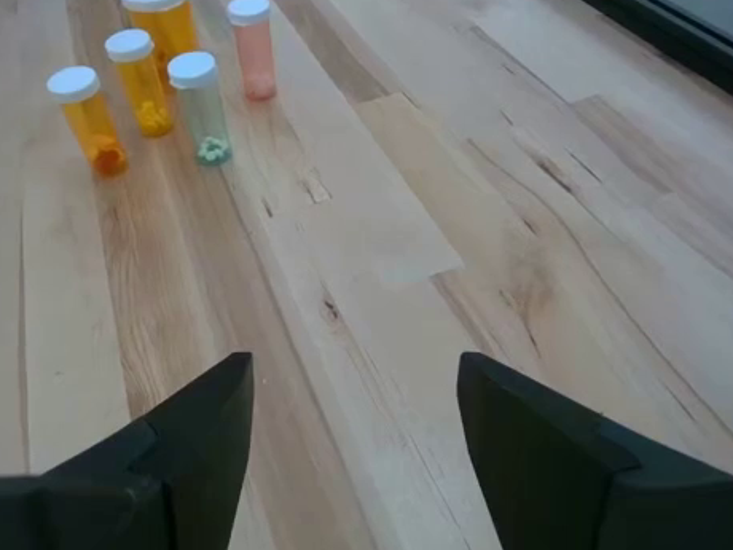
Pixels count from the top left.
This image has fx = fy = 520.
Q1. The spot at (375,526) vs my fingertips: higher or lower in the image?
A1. Lower

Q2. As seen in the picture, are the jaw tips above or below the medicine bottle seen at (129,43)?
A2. Below

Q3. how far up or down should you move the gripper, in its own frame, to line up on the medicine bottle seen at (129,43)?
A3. Up: 8.0 cm

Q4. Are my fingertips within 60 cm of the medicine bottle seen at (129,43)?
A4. Yes

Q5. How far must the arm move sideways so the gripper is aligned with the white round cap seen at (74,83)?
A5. Left: 13.3 cm

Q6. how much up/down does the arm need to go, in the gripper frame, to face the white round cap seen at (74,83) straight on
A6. Up: 5.8 cm

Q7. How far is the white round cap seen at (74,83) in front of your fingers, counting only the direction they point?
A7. 20.3 cm

